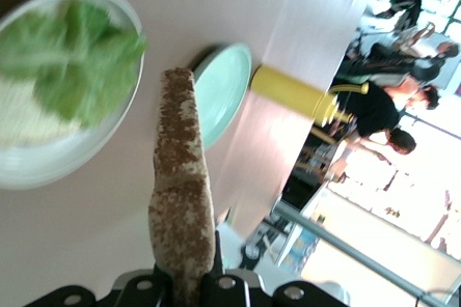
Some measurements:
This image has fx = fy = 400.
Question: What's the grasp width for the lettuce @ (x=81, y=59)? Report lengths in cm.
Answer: ~10.3 cm

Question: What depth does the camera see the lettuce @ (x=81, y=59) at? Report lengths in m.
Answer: ~0.379 m

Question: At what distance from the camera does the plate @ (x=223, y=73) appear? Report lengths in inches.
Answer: ~27.4 in

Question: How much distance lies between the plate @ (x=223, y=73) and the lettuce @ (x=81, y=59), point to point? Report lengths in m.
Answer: ~0.345 m

